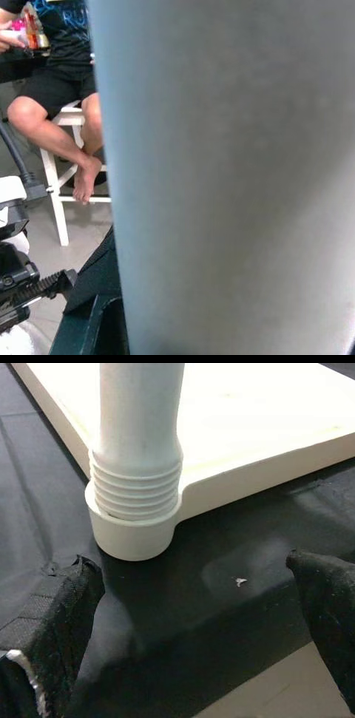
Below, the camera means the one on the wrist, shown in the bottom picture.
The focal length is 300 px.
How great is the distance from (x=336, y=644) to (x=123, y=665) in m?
0.111

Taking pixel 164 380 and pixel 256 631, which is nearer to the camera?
pixel 164 380

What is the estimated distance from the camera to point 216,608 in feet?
0.602

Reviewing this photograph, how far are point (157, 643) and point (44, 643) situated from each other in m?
0.108

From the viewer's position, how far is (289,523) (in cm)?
24.0

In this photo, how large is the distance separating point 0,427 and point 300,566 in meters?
0.294

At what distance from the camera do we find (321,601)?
0.279 feet

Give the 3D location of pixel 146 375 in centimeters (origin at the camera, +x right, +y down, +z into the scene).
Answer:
(-1.2, -6.5, 11.8)

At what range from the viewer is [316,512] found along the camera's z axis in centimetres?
25.4

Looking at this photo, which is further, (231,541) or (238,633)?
(231,541)

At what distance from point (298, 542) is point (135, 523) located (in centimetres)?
13.0

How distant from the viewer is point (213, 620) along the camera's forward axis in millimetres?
179

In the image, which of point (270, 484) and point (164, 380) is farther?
point (270, 484)

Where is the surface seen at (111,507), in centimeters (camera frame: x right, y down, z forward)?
(-3.5, -1.8, 16.2)

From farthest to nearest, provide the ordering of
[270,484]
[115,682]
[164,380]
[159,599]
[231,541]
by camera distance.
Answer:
[270,484] → [231,541] → [159,599] → [115,682] → [164,380]

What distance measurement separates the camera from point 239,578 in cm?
20.0

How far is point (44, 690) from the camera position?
2.57 inches

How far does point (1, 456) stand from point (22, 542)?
101 mm

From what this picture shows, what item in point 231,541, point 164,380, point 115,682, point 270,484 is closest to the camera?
point 164,380

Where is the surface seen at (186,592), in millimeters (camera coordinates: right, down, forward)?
(6, 32, 187)

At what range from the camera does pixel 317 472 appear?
0.294 m

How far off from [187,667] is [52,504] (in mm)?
149

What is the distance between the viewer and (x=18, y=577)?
0.179m
